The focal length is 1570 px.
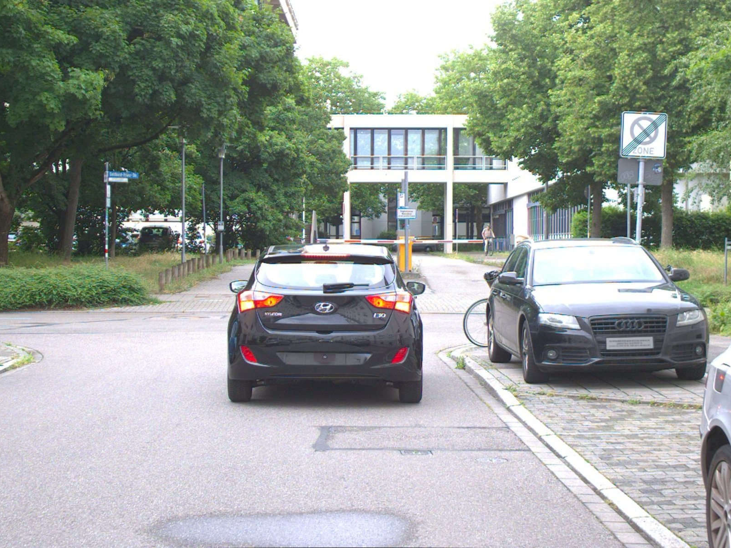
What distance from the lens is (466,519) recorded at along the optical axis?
8.55m

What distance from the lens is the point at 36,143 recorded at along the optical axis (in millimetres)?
43905

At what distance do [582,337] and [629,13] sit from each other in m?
40.4

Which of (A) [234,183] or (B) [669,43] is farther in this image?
(A) [234,183]

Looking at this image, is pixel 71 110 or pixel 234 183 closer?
pixel 71 110

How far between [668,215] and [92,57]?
3142 centimetres

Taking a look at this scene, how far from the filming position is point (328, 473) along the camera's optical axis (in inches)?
398

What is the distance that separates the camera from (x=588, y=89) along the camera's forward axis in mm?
52762

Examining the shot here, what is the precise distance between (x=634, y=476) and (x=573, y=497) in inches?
36.4

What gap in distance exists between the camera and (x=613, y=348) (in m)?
14.5

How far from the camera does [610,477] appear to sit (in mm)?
10150

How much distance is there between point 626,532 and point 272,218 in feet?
191

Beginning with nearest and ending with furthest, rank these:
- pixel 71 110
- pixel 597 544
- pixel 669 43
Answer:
pixel 597 544 < pixel 71 110 < pixel 669 43

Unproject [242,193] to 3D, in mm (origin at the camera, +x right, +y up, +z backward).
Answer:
(-5209, 3407, -66327)

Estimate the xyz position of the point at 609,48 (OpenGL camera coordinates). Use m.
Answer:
(8.14, 7.48, -52.39)

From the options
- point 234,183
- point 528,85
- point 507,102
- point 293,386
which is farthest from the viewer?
point 234,183

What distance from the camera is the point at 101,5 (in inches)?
1532

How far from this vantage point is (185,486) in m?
9.55

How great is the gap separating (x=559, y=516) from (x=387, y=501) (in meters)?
1.02

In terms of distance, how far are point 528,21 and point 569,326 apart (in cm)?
4448

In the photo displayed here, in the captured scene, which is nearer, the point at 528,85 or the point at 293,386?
the point at 293,386

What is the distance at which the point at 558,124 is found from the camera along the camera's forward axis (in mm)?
57149

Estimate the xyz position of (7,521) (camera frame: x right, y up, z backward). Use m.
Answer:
(-1.97, -1.36, -8.60)
